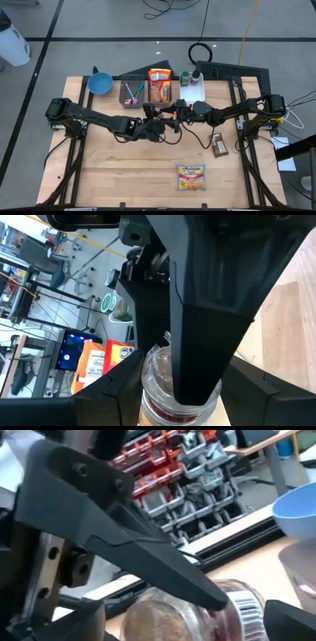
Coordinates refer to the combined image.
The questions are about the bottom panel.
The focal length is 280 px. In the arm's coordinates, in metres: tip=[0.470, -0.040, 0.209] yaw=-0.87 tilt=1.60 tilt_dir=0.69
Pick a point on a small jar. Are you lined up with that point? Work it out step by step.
Small jar: pixel (191, 632)
Going straight down, the gripper lands at: (183, 609)
Error right in the picture ≈ 0.002 m
Error up in the picture ≈ -0.018 m
Picture right, in the arm's axes = (cos(yaw), sin(yaw)) = (cos(-0.87), sin(-0.87)) = (0.645, -0.764)
Picture up, in the arm's axes = (-sin(yaw), cos(yaw)) = (0.764, 0.645)
Move = error right × picture right + error up × picture up = 0.002 × (0.645, -0.764) + (-0.018) × (0.764, 0.645) = (-0.012, -0.013) m
Target = tip + move = (0.470, -0.040) + (-0.012, -0.013) = (0.458, -0.053) m
Distance to move = √((-0.012)² + (-0.013)²) = 0.018 m
Lined up (within 0.02 m)? 0.018 < 0.02, so yes
